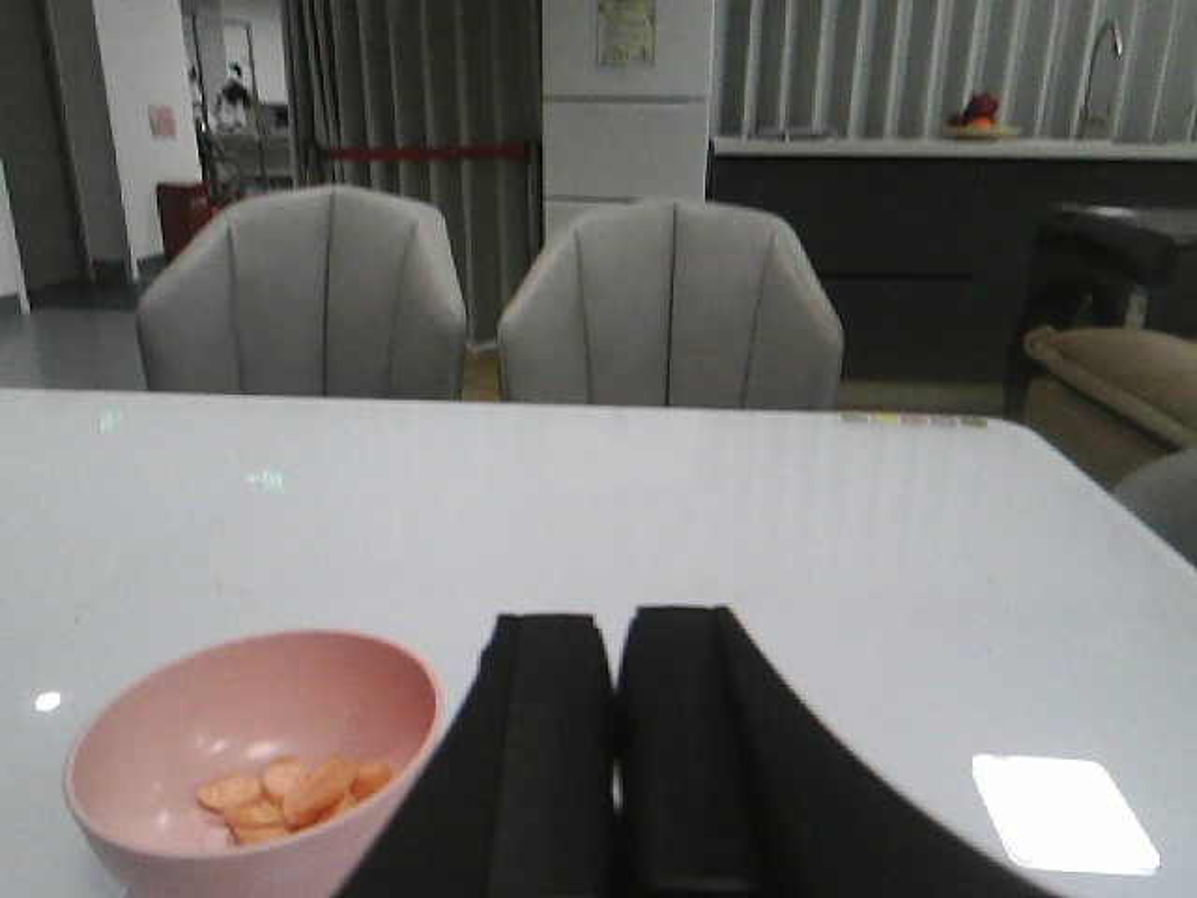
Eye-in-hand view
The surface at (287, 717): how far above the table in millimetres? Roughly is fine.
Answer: 30
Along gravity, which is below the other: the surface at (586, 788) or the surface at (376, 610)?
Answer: surface at (376, 610)
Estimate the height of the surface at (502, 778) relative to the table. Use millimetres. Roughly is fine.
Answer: 225
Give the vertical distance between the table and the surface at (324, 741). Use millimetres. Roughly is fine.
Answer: 20
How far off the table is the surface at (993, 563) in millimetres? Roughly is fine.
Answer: 0
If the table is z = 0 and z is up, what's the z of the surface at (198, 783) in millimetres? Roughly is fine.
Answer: 20
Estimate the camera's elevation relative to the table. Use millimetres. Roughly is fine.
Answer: 282
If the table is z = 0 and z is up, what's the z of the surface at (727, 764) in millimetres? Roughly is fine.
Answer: 222
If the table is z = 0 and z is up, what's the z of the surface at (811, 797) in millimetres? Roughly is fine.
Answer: 228
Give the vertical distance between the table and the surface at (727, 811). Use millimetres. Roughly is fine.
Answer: 222
